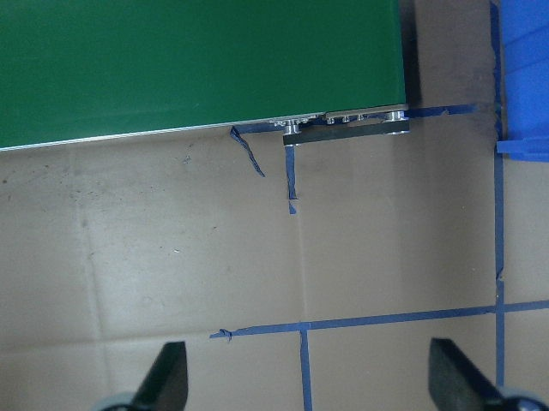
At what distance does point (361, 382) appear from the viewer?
48.8cm

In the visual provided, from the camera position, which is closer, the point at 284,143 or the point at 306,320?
the point at 284,143

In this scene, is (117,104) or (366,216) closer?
(117,104)

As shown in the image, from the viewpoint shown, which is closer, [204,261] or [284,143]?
[284,143]

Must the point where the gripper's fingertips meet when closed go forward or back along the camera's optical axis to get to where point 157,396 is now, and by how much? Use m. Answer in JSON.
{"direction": "back", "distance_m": 0.048}

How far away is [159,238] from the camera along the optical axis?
0.46 m

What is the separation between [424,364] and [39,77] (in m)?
0.52

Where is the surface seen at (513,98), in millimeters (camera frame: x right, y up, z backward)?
(254, 114, -426)

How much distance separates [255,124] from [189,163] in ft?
0.28

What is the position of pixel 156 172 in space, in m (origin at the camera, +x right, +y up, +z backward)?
(-0.136, 0.038, -0.454)

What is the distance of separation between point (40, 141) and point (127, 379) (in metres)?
0.30

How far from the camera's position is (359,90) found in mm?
375

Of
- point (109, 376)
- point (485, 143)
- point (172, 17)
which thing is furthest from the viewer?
point (109, 376)

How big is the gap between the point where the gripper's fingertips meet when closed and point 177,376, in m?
0.05

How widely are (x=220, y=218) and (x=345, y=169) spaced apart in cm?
15.3

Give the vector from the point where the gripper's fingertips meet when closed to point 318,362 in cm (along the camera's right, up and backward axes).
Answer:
(4.0, -13.4, -32.5)

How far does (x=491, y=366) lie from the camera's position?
486 mm

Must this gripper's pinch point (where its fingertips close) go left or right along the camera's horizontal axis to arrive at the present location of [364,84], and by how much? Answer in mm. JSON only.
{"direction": "right", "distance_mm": 71}

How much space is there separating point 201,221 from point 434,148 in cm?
27.9

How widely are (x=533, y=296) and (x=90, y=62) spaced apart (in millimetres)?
549

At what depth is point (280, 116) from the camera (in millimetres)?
376

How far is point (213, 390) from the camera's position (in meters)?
0.49

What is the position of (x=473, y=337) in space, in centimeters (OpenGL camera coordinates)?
(23.9, -16.0, -48.1)

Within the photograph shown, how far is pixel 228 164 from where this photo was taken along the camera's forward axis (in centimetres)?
45.3

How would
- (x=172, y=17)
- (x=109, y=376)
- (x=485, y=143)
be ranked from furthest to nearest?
(x=109, y=376)
(x=485, y=143)
(x=172, y=17)

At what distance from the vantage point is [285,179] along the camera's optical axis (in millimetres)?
456

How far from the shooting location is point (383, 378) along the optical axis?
487mm
